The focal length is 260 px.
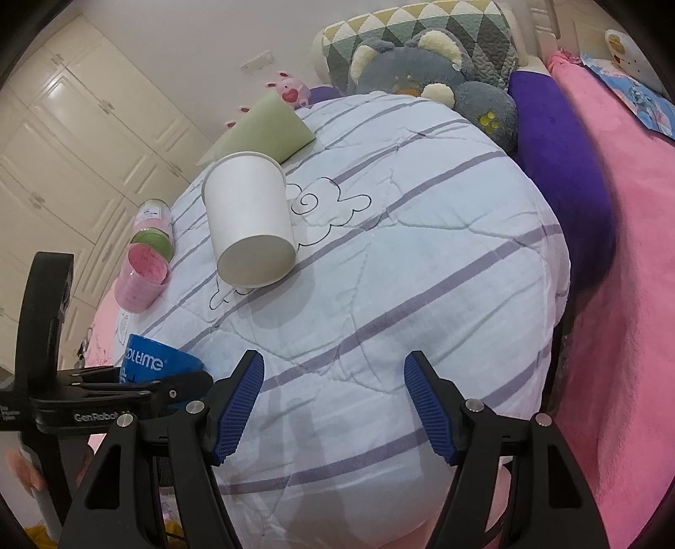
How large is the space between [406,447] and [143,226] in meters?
0.363

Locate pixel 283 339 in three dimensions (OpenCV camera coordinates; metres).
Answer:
(-0.030, 0.031, 0.156)

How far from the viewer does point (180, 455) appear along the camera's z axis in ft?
0.165

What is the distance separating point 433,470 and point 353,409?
1.95 inches

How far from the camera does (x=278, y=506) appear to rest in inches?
4.16

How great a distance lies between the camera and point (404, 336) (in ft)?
0.402

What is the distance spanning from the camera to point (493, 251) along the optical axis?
0.389 ft

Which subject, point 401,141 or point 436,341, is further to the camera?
point 401,141

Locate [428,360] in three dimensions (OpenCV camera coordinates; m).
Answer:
(0.044, 0.033, 0.112)

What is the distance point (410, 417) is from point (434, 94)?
731mm

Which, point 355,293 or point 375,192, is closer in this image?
point 355,293

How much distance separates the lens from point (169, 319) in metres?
0.240

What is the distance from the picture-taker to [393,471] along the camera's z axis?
0.095 metres

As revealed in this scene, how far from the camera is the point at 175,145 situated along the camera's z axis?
1.521m

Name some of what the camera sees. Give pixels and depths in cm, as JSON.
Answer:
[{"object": "white cup", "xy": [250, 220], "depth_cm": 14.5}, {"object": "grey plush toy", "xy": [430, 80], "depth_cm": 49.5}, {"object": "quilt", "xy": [422, 275], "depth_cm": 13.2}]

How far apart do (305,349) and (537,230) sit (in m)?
0.156

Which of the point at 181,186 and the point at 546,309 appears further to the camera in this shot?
the point at 181,186

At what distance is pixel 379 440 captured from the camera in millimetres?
105
